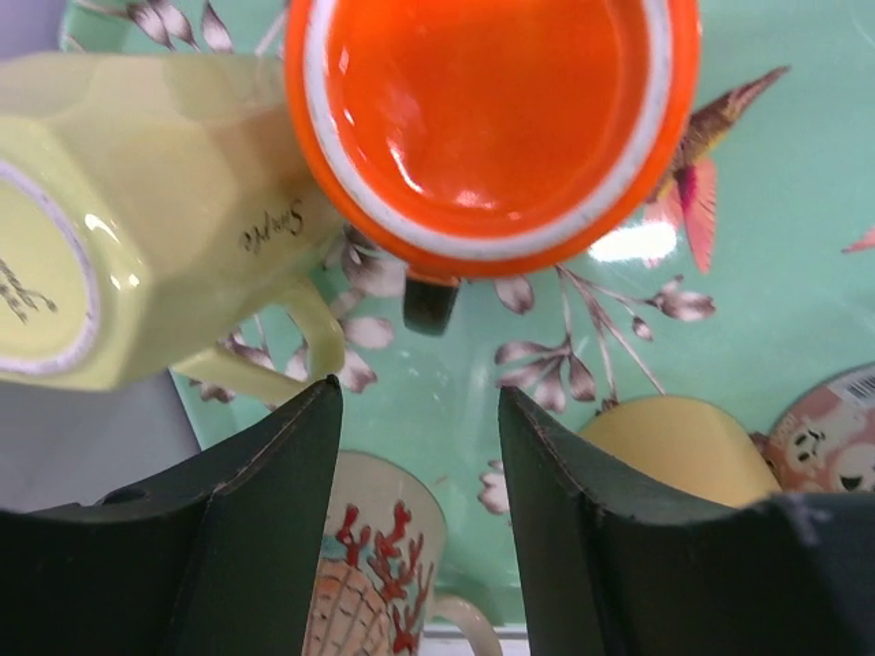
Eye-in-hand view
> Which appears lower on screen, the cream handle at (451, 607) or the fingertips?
The cream handle at (451, 607).
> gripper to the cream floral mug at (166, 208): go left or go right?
Left.
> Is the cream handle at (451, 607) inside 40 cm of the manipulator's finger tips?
Yes.
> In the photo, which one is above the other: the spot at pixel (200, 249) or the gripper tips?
The spot at pixel (200, 249).
